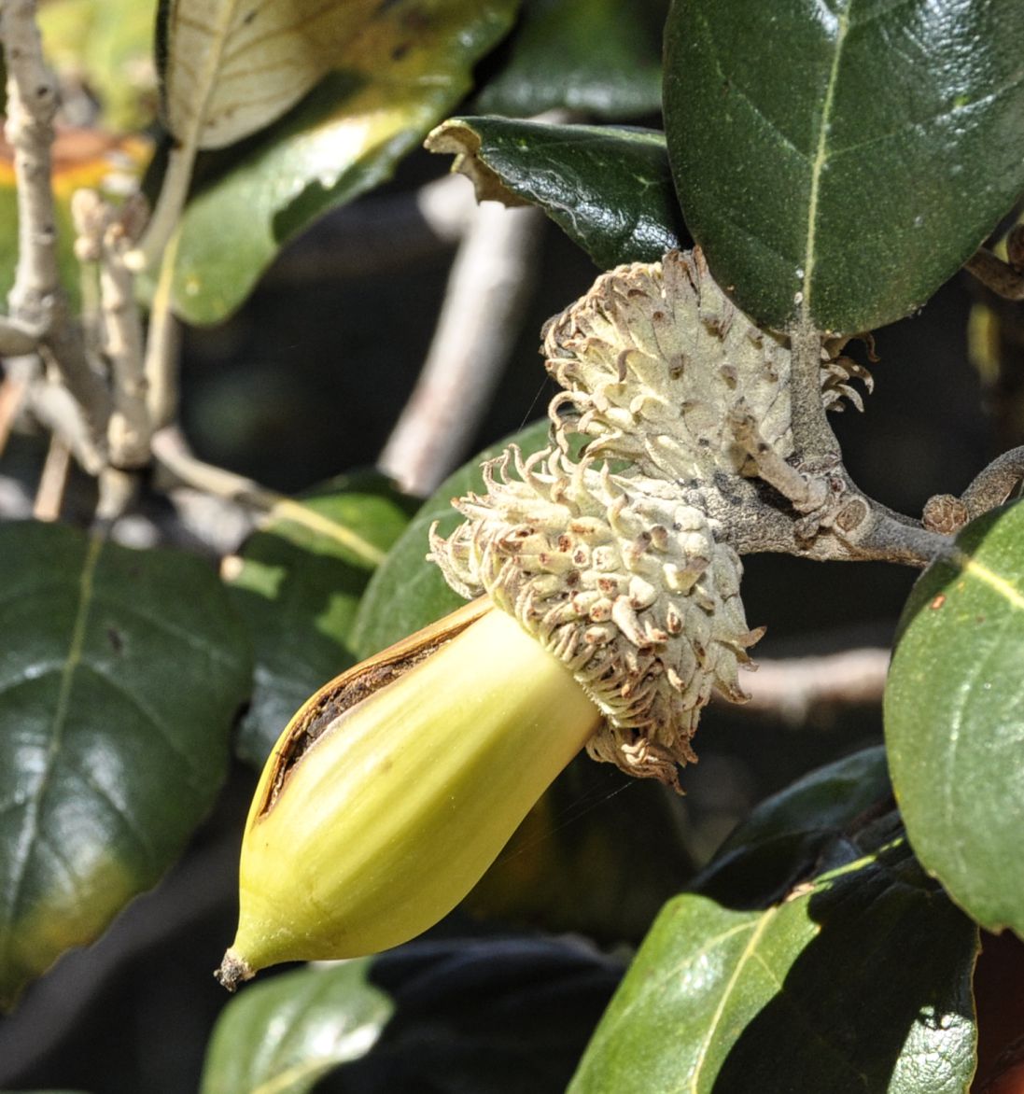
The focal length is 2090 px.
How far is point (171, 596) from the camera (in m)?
0.14
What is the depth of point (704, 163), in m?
0.10
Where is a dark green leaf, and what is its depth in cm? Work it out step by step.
Pixel: (307, 594)
Edge pixels: (242, 756), (357, 474)
Apparent size = √((357 − 242)² + (756 − 474)²) = 305 px
Physical size ≈ 2.2 cm
Depth = focal length × physical size / apparent size = 2090 × 2.2 / 305 = 15.1 cm
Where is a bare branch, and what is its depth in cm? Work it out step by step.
Pixel: (465, 348)
Edge pixels: (411, 492), (517, 210)
Apparent size = √((517 − 411)² + (492 − 210)²) = 301 px
Physical size ≈ 2.9 cm
Depth = focal length × physical size / apparent size = 2090 × 2.9 / 301 = 20.1 cm
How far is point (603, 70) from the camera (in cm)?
14.8
